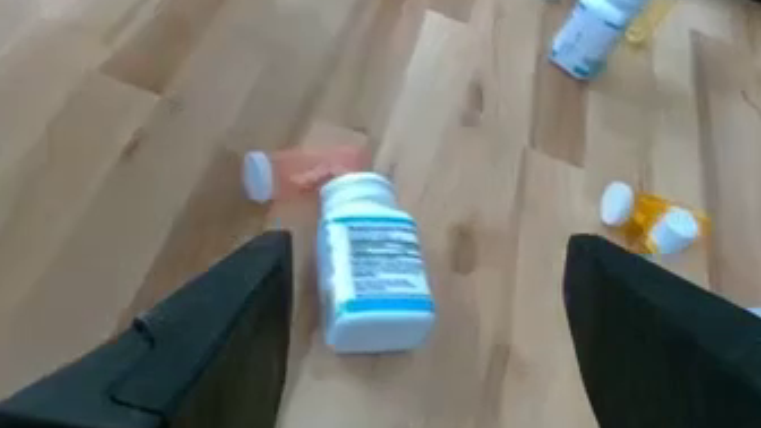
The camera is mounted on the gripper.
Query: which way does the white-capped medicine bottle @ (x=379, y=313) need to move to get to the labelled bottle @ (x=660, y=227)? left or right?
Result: right
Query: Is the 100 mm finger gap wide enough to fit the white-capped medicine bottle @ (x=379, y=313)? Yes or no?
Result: Yes.
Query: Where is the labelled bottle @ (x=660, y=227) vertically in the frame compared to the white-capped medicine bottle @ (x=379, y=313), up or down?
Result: up
